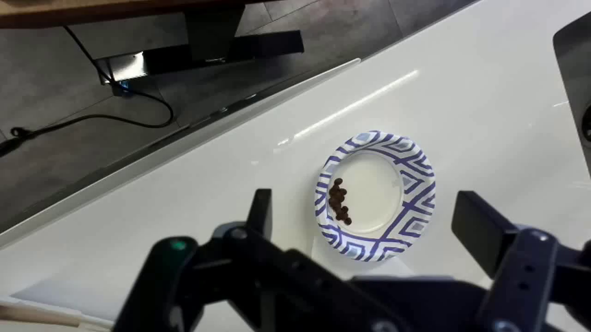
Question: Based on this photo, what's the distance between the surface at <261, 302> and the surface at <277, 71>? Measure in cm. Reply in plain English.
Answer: From the surface at <261, 302> to the surface at <277, 71> it is 118.4 centimetres.

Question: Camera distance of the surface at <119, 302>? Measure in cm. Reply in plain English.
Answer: The surface at <119, 302> lies at roughly 36.1 centimetres from the camera.

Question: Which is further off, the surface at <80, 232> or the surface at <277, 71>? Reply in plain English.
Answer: When the surface at <80, 232> and the surface at <277, 71> are compared by camera distance, the farther is the surface at <277, 71>.

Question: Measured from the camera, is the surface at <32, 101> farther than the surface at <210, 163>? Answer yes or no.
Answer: Yes.

